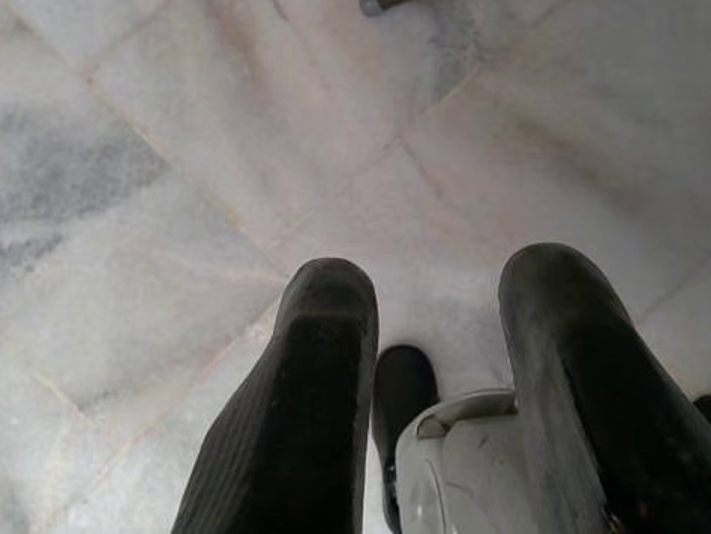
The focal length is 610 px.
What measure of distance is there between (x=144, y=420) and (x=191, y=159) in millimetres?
280

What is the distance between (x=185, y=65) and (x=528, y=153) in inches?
15.20

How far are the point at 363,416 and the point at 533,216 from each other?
24.10 inches

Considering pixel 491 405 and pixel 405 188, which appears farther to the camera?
pixel 405 188

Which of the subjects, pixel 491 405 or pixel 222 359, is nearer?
pixel 491 405

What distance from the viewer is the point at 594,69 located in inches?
25.97

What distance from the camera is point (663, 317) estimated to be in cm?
64.7

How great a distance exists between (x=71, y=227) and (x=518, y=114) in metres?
0.496

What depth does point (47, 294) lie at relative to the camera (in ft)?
2.174

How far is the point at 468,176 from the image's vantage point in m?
0.658

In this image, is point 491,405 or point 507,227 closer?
point 491,405

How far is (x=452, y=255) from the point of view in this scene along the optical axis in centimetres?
65.5

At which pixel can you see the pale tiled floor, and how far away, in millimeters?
[138,170], 665 millimeters

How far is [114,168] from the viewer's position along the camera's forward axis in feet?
2.183

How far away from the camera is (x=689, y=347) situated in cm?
64.5

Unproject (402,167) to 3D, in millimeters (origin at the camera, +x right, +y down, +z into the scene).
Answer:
(51, -109, 660)

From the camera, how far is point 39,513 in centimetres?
65.5

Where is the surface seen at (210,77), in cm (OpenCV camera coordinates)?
(-15.6, -20.6, 66.7)
